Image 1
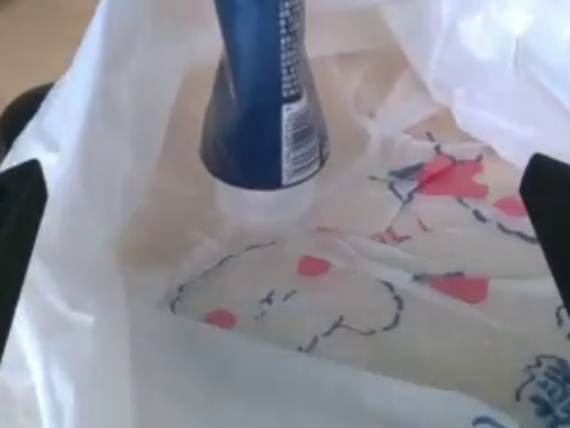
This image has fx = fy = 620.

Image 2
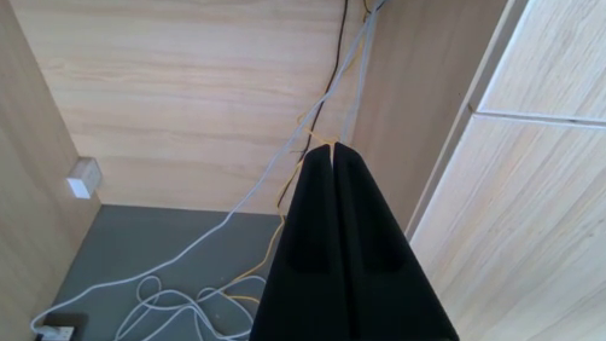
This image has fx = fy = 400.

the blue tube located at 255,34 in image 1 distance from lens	21.1 centimeters
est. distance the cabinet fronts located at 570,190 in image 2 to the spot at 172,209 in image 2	107.7 centimeters
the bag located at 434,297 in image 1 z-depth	24.7 centimeters
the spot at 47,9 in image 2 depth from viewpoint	83.1 centimeters
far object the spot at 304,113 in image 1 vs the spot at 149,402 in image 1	The spot at 304,113 in image 1
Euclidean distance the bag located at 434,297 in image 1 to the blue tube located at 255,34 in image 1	12.2 centimeters
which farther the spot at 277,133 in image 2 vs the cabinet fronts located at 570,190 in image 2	The spot at 277,133 in image 2
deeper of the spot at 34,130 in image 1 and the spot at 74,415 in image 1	The spot at 34,130 in image 1
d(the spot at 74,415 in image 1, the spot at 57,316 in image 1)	2.8 centimeters
